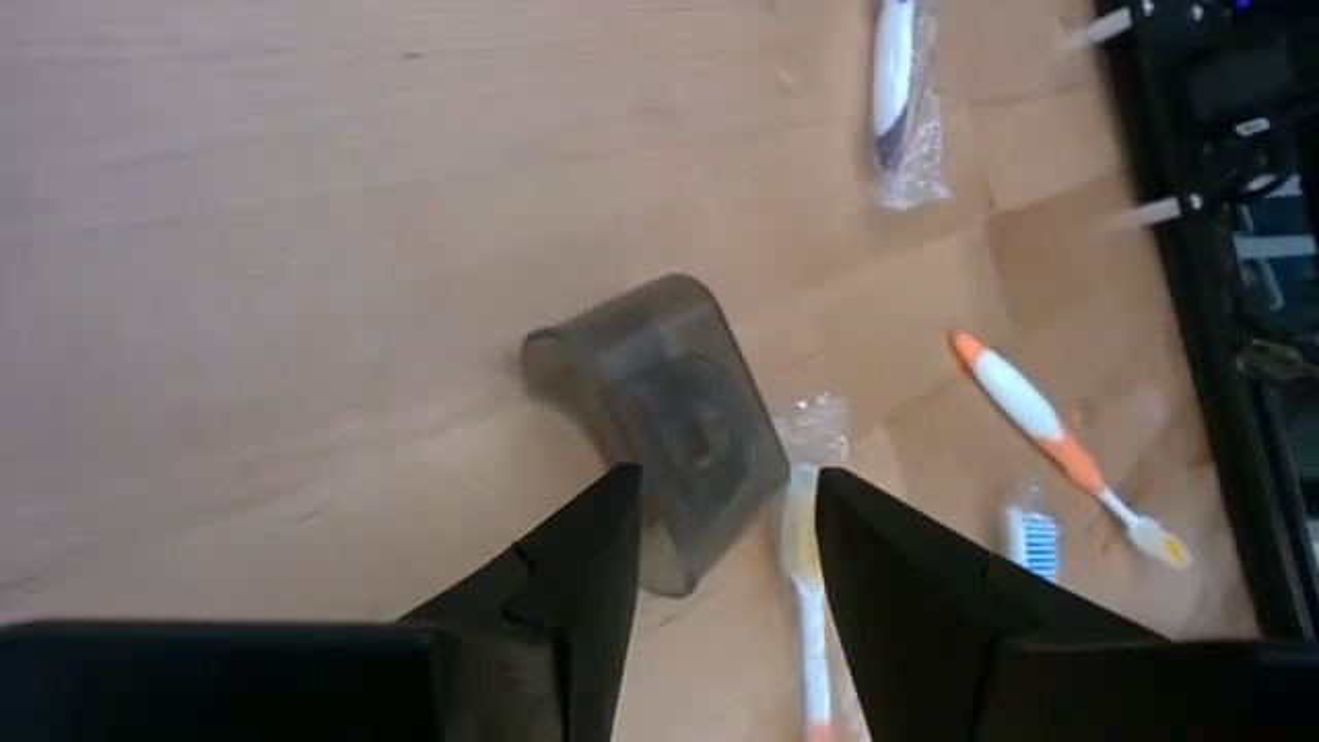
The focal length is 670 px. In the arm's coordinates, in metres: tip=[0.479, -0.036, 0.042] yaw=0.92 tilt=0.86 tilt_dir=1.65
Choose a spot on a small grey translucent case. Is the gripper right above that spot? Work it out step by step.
Small grey translucent case: pixel (660, 421)
Going straight down, the gripper lands at: (670, 494)
Error right in the image ~ -0.002 m
Error up in the image ~ 0.013 m
Image right, in the arm's axes = (cos(yaw), sin(yaw)) = (cos(0.92), sin(0.92)) = (0.606, 0.796)
Image up, in the arm's axes = (-sin(yaw), cos(yaw)) = (-0.796, 0.606)
Move = error right * image right + error up * image up = -0.002 * (0.606, 0.796) + 0.013 * (-0.796, 0.606) = (-0.012, 0.006) m
Goal = tip + move = (0.479, -0.036) + (-0.012, 0.006) = (0.467, -0.030) m
Length of the move = sqrt((-0.012)**2 + 0.006**2) = 0.013 m
Lined up (within 0.02 m)? 0.013 < 0.02, so yes
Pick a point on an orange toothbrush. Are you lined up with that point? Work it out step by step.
Orange toothbrush: pixel (802, 598)
Going straight down, the gripper lands at: (670, 494)
Error right in the image ~ 0.063 m
Error up in the image ~ -0.026 m
Image right, in the arm's axes = (cos(yaw), sin(yaw)) = (cos(0.92), sin(0.92)) = (0.606, 0.796)
Image up, in the arm's axes = (-sin(yaw), cos(yaw)) = (-0.796, 0.606)
Move = error right * image right + error up * image up = 0.063 * (0.606, 0.796) + (-0.026) * (-0.796, 0.606) = (0.059, 0.034) m
Goal = tip + move = (0.479, -0.036) + (0.059, 0.034) = (0.538, -0.002) m
Length of the move = sqrt(0.059**2 + 0.034**2) = 0.068 m
Lined up (within 0.02 m)? 0.068 >= 0.02, so no
